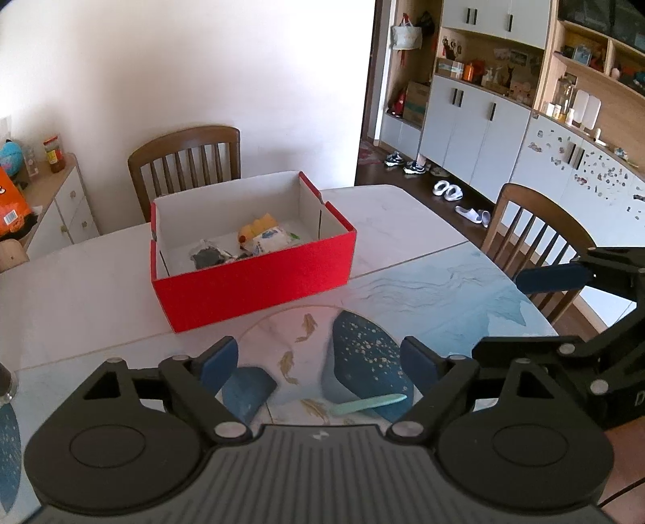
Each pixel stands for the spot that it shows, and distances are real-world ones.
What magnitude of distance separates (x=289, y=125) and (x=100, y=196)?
2.853ft

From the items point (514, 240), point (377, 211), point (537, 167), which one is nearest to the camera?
point (377, 211)

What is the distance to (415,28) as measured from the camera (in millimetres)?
2104

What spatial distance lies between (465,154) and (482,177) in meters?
0.235

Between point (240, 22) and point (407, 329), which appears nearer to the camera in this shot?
point (407, 329)

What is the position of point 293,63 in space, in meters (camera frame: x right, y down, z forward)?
(-0.100, -0.816, 1.005)

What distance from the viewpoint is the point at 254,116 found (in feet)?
3.608

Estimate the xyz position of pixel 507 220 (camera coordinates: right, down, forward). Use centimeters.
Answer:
(139.2, -35.0, 188.7)

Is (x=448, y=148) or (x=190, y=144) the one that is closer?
(x=190, y=144)

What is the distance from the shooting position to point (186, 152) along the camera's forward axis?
104.3 centimetres

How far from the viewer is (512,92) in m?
1.597

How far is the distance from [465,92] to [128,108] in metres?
2.233

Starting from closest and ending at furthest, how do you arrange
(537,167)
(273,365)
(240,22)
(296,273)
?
(273,365) → (296,273) → (240,22) → (537,167)

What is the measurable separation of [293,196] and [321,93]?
2.760 feet

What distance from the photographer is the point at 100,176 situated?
944mm

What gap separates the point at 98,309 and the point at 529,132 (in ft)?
7.516

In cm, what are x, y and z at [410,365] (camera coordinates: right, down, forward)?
(4.2, 4.4, 12.7)

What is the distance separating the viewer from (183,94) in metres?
0.910

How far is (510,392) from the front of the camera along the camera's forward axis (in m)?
0.065

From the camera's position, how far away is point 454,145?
2160 mm

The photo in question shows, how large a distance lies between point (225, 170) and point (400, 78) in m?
2.387

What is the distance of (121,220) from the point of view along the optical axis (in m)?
1.106

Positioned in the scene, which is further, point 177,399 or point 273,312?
point 273,312
